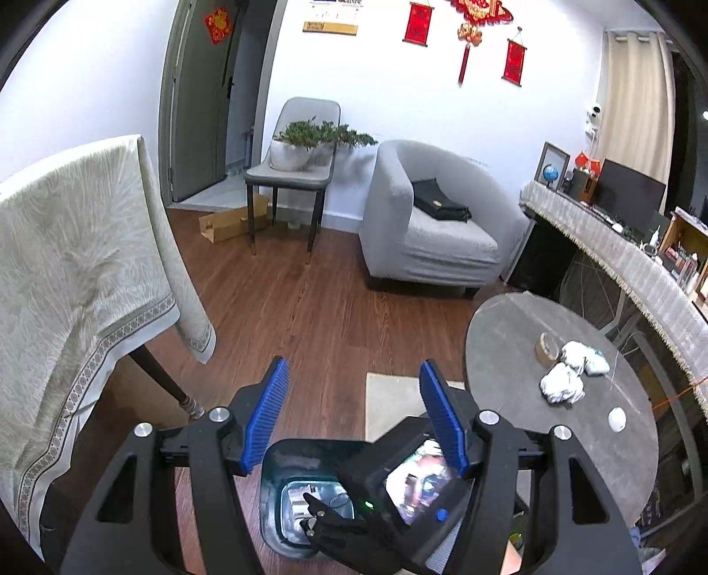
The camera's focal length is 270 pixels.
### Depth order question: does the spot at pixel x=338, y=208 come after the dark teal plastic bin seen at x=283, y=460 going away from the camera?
Yes

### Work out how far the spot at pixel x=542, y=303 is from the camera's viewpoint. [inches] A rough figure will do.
18 inches

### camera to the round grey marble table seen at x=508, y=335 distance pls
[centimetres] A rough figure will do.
36 centimetres

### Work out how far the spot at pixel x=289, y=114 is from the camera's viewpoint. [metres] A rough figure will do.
1.26 metres

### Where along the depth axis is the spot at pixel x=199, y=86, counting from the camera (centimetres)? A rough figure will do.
145 centimetres

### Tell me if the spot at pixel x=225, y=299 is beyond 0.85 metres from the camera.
Yes

